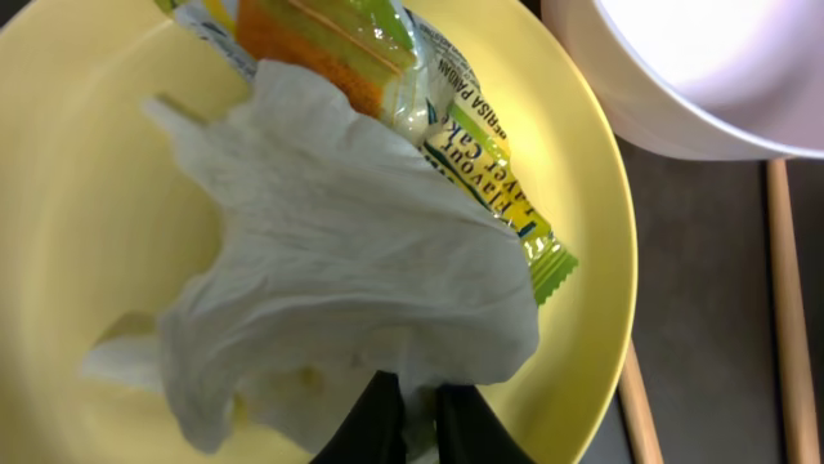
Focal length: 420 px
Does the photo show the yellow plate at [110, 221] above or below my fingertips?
The yellow plate at [110, 221] appears above the fingertips in the photo.
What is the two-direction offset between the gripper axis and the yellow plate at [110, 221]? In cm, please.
Aligning the claw with the yellow plate at [110, 221] in the gripper frame takes 8.8 centimeters left and 2.2 centimeters up.
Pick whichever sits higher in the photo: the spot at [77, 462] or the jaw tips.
The jaw tips are higher in the photo.
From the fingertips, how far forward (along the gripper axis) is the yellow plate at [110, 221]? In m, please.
For the fingertips to be even with the yellow plate at [110, 221], the arm must advance 0.039 meters.
